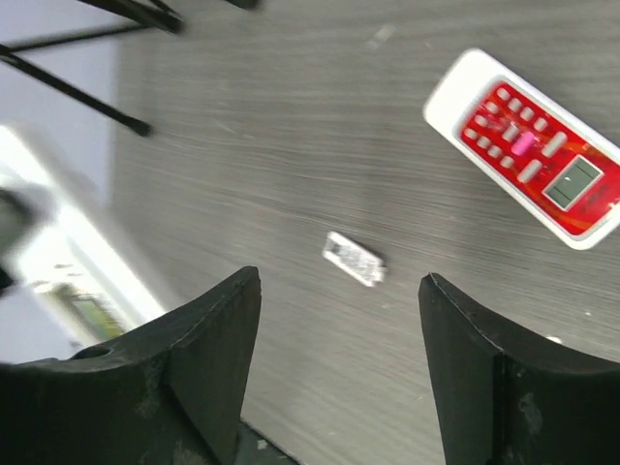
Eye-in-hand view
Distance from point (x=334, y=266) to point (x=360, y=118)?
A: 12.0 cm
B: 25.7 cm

A: 12.0 cm

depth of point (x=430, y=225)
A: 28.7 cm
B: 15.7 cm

A: 28.7 cm

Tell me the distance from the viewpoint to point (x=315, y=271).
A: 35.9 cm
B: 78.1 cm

A: 35.9 cm

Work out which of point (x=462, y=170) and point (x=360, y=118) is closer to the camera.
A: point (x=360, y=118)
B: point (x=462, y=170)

B: point (x=462, y=170)

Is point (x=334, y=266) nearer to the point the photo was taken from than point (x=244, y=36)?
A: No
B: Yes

B: Yes

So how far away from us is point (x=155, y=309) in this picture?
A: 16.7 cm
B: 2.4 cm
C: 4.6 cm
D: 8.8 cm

A: 16.7 cm

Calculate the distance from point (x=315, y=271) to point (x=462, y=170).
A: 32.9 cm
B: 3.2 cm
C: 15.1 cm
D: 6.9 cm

C: 15.1 cm

